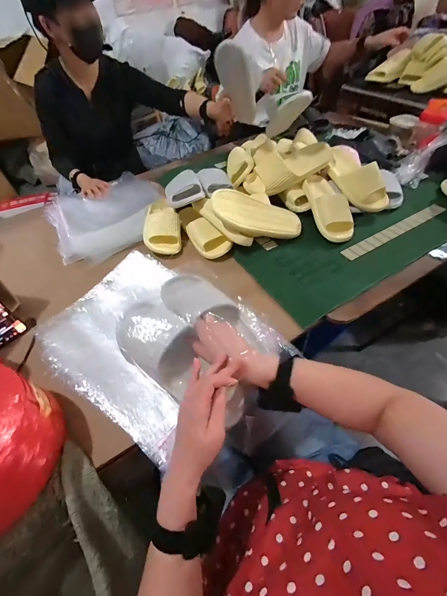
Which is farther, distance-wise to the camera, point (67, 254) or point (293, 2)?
point (293, 2)

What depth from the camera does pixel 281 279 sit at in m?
0.691

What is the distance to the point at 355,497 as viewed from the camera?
0.290 meters

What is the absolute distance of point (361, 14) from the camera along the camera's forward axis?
163.1 cm

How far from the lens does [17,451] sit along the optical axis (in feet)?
1.246

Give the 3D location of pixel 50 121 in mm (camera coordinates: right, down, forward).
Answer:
(-692, -708, 1051)

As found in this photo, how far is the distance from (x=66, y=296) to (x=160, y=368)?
44.8 cm

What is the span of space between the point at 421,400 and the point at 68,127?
4.667ft

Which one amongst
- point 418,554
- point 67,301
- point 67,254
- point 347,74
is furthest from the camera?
point 347,74

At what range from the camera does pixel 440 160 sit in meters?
0.981

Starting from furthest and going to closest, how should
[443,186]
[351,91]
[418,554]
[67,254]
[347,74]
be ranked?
[347,74], [351,91], [443,186], [67,254], [418,554]

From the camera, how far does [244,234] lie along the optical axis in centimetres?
69.2

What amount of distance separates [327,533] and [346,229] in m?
0.682

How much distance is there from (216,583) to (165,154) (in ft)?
9.482

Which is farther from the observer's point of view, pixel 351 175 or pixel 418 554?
pixel 351 175

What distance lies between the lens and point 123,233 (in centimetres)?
81.3

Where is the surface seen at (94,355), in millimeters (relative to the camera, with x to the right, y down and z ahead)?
(-260, 116, 530)

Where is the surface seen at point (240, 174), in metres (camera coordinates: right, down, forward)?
(0.057, -0.409, 0.872)

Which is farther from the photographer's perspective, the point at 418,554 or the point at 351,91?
the point at 351,91

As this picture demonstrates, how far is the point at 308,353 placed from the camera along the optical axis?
1417mm

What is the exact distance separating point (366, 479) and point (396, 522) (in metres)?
0.174

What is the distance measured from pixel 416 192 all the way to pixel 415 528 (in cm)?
96.1

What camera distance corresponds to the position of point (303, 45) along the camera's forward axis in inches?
54.67
